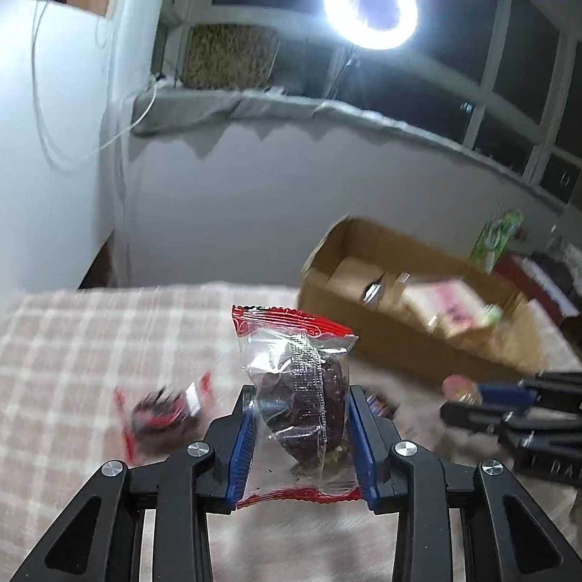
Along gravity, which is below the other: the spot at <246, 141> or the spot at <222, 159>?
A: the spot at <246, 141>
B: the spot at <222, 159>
B: the spot at <222, 159>
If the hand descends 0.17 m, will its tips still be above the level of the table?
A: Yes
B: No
B: No
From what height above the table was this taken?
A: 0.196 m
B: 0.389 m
A: 0.196 m
